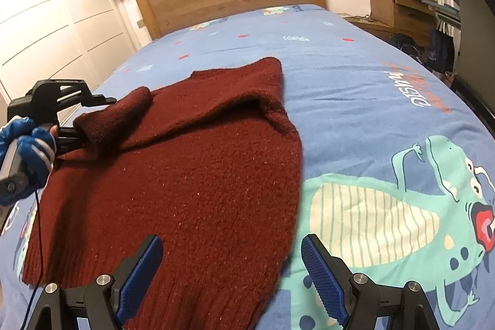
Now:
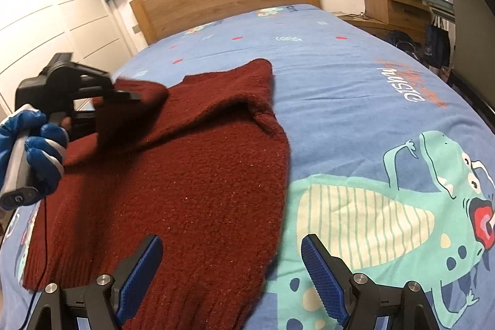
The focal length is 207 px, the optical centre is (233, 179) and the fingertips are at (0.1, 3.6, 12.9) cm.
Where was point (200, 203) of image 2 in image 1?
[212, 199]
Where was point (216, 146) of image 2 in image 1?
[228, 142]
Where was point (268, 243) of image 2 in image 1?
[284, 240]
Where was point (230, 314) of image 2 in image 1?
[246, 311]
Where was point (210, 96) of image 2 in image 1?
[220, 92]
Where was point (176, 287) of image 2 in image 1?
[188, 283]
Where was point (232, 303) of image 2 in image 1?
[248, 299]
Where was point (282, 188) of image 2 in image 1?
[297, 186]
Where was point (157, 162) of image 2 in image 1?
[166, 157]
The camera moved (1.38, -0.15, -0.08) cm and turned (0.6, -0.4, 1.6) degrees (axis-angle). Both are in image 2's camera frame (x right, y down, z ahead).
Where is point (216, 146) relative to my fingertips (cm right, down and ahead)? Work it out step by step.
In image 1: (228, 142)
Lens distortion: small
Corrected for the turn = (228, 142) rotated by (-0.6, 0.4, -1.6) degrees = (228, 144)
Disparity in x = 228 - 216 = 12 px
Pixels from centre = 228 - 233 = -5 px
Depth = (focal length * move right - pixels from centre * move ahead) / disparity = (207 * 1.38 - (-5) * (-0.08)) / 12 = (285.66 - 0.4) / 12 = 285.26 / 12 = 23.8 cm
Right of the camera = (x - centre x) * depth / focal length = (216 - 233) * 23.8 / 207 = -2.0 cm
Down from the camera = (y - centre y) * depth / focal length = (146 - 179) * 23.8 / 207 = -3.8 cm
From the fingertips = (right, down, depth) - fingertips = (-2.0, -3.8, 23.8) - (0.1, 3.6, 12.9) = (-2.1, -7.4, 10.9) cm
Is that point where the fingertips would close? no
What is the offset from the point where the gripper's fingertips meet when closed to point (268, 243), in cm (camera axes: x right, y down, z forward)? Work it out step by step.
In image 1: (284, 240)
Lens distortion: small
Corrected for the turn = (284, 240) rotated by (-0.6, 0.4, -1.6) degrees = (287, 241)
Disparity in x = 287 - 268 = 19 px
Pixels from centre = 287 - 233 = 54 px
Depth = (focal length * move right - pixels from centre * move ahead) / disparity = (207 * 1.38 - 54 * (-0.08)) / 19 = (285.66 - (-4.32)) / 19 = 289.98 / 19 = 15.3 cm
Right of the camera: about 2.7 cm
Down from the camera: about 5.0 cm
From the fingertips = (right, down, depth) - fingertips = (2.7, 5.0, 15.3) - (0.1, 3.6, 12.9) = (2.6, 1.4, 2.4) cm
Is that point where the fingertips would close? no
